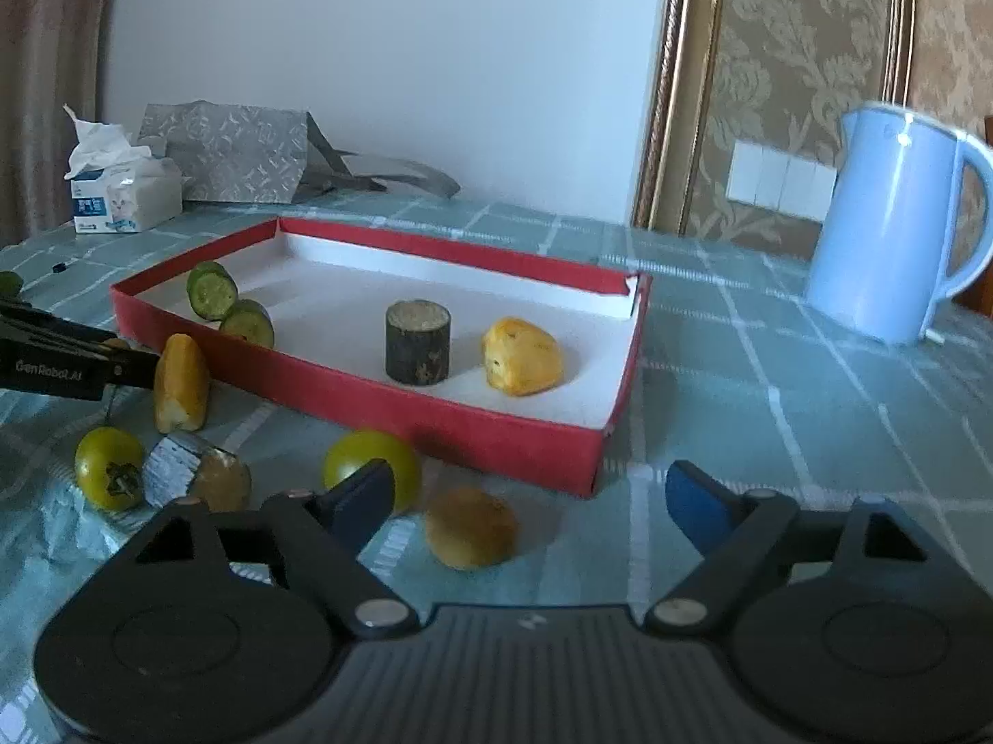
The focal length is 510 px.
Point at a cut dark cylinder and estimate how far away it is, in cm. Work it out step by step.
Location: (418, 327)
Edges: (386, 342), (449, 343)
Size in pixels = sqrt((449 - 386)^2 + (343 - 342)^2) = 63 px
Actual size ≈ 3.3 cm
Distance = focal length * actual size / size in pixels = 510 * 3.3 / 63 = 26.7 cm
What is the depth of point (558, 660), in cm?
4.9
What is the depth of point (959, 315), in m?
0.58
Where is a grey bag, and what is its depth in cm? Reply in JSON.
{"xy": [240, 154], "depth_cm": 53.4}
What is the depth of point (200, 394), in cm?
20.3
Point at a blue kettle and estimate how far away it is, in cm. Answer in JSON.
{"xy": [878, 274], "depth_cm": 41.4}
